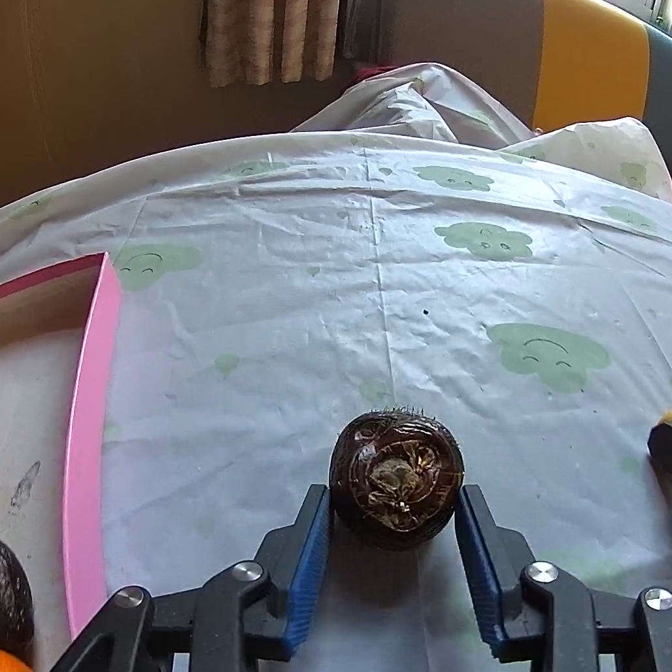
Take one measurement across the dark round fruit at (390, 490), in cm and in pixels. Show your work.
Physical size ≈ 4.1 cm
Endpoints: (375, 546), (412, 412)
Apparent size = √((412 − 375)² + (546 − 412)²) = 139 px
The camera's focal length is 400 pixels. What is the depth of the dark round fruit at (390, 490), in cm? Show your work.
Depth = focal length × physical size ÷ apparent size = 400 × 4.1 ÷ 139 = 11.8 cm
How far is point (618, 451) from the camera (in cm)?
16.0
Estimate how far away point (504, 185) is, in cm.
30.8
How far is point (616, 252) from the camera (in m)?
0.270
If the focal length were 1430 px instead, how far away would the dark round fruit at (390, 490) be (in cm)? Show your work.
Depth = focal length × physical size ÷ apparent size = 1430 × 4.1 ÷ 139 = 42.2 cm
